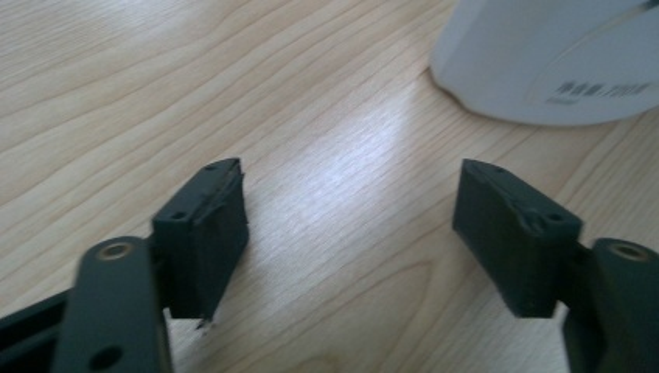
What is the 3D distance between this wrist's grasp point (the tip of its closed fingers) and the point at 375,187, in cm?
0.8

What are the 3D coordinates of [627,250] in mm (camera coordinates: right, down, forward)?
(56, 12, 63)

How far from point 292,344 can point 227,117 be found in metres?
0.080

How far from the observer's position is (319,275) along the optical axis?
0.103 meters

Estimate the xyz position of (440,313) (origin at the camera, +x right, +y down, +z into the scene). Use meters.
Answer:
(0.033, 0.038, 0.102)

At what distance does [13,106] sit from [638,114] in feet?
0.790

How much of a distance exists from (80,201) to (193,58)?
6.6cm

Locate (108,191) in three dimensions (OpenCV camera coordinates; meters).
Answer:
(-0.072, 0.002, 0.109)

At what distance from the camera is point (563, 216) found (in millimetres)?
68

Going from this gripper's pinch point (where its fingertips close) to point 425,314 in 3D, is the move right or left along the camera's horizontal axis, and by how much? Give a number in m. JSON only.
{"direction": "right", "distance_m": 0.019}

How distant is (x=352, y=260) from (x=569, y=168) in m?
0.091

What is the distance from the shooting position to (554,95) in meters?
0.116

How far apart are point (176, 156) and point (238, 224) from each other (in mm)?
44

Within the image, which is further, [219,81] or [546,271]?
[219,81]

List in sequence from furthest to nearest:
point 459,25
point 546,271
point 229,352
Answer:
point 459,25 → point 229,352 → point 546,271

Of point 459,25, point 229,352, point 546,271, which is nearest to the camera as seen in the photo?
point 546,271

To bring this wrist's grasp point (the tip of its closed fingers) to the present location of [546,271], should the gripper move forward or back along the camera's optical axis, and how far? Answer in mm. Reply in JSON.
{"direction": "back", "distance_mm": 43}

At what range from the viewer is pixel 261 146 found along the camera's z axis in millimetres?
119

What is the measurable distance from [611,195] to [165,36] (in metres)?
0.182

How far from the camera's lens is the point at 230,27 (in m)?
0.141

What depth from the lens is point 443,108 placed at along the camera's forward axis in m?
0.132

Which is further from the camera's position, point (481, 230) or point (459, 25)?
point (459, 25)

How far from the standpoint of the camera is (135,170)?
0.369ft

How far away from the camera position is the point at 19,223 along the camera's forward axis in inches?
4.05

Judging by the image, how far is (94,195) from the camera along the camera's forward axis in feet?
0.354

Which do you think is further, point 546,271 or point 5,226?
point 5,226

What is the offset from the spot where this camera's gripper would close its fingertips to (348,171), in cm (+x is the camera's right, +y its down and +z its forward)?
(-0.3, -0.7, 0.6)
